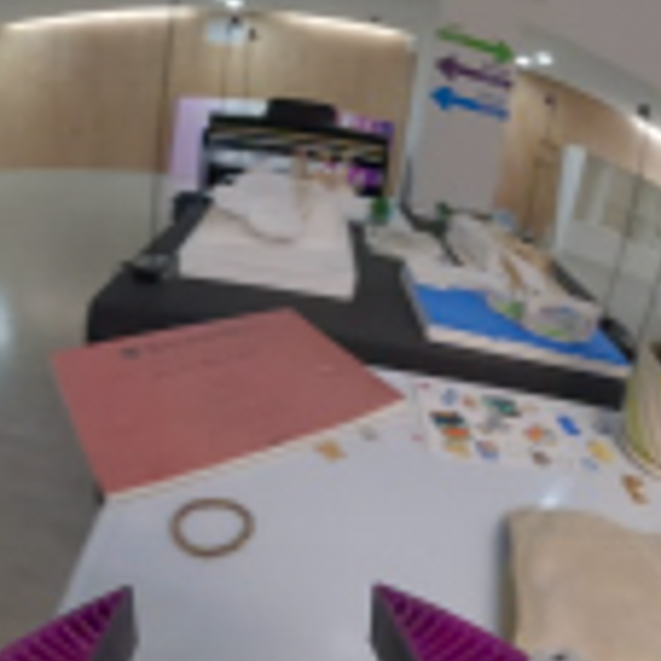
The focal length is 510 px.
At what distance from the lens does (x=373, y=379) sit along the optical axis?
64.3cm

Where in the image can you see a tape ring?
(217,524)

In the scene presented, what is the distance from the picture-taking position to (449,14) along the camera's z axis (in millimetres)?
2932

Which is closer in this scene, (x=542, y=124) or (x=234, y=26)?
(x=234, y=26)

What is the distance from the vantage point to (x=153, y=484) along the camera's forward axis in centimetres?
41.3

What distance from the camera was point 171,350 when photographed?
61.3 centimetres

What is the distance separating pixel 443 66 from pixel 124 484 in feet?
11.563

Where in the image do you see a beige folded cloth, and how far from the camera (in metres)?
[640,605], 0.364 metres

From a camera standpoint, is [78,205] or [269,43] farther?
[269,43]

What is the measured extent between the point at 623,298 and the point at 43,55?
6676 millimetres

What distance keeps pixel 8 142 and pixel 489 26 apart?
5.132m

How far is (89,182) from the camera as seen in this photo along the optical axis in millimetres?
4605

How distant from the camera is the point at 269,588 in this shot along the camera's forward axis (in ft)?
1.163

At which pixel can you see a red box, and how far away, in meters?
(217,391), 0.558 meters

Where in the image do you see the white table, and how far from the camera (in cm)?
(258, 629), 32.0 cm

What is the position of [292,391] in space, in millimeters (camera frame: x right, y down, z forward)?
(-43, 70, 587)

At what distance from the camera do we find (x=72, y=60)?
449.9 cm

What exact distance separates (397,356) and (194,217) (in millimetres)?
713

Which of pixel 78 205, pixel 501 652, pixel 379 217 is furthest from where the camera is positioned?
pixel 78 205

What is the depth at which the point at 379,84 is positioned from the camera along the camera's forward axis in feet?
16.597

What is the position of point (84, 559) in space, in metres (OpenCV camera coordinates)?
(-0.189, 0.175, 0.331)
